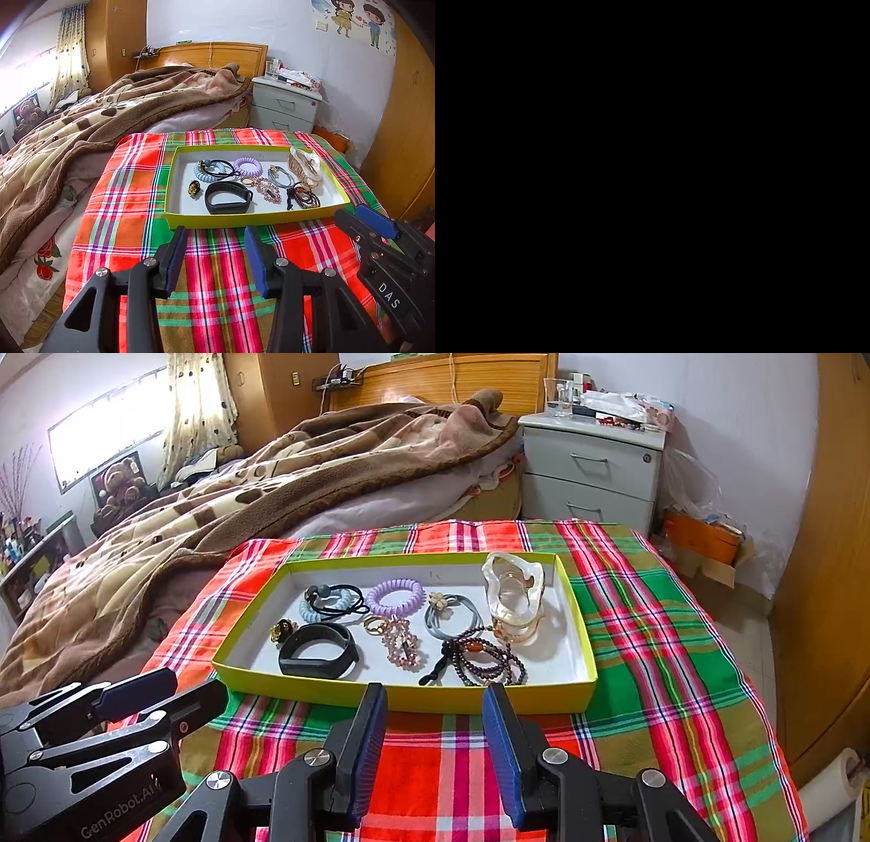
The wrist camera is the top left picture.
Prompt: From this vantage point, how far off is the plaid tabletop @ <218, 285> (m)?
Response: That's 0.157m.

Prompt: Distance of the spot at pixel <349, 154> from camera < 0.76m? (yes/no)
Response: no

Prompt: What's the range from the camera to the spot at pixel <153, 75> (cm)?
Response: Looks like 107.2cm.

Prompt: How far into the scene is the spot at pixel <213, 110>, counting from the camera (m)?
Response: It's about 0.647m away.

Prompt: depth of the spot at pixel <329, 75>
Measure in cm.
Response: Its depth is about 83.0cm.

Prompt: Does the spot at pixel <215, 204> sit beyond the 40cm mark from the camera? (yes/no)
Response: no

